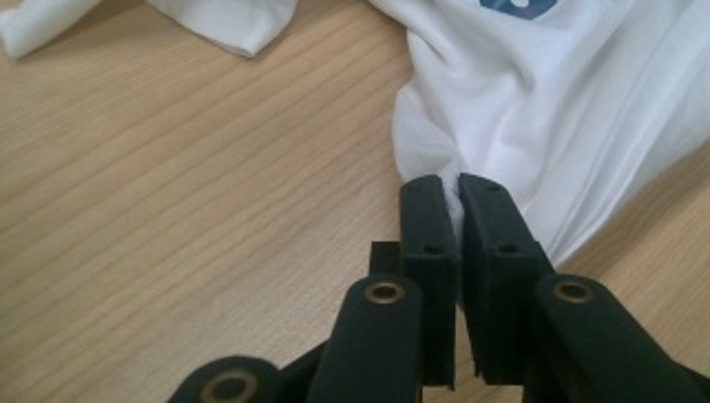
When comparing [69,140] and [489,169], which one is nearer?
[489,169]

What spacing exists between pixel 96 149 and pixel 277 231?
7.6 centimetres

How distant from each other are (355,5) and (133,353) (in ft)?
0.52

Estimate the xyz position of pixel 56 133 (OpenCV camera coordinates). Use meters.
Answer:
(-0.110, -0.025, 0.187)

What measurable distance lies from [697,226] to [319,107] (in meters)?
0.14

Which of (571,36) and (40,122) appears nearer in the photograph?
(571,36)

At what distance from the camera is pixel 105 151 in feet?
0.60

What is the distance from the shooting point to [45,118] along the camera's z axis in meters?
0.19

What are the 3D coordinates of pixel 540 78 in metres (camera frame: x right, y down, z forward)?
(0.059, -0.039, 0.147)

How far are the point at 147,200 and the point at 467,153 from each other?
11.1 cm

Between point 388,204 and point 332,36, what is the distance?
0.08m

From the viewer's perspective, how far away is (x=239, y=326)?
15.2 cm

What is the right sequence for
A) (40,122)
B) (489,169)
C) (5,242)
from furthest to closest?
(40,122), (5,242), (489,169)

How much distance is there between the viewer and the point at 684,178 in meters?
0.17

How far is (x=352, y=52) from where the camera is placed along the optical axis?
199mm

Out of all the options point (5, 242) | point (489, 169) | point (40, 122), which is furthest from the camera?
point (40, 122)

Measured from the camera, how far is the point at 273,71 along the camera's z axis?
0.20 meters

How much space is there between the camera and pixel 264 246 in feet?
0.54

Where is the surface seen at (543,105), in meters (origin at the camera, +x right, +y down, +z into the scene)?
(0.059, -0.030, 0.145)

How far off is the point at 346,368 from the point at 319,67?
0.16 metres

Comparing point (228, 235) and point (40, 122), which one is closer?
point (228, 235)

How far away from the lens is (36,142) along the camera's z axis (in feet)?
0.61

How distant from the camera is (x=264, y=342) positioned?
0.492ft
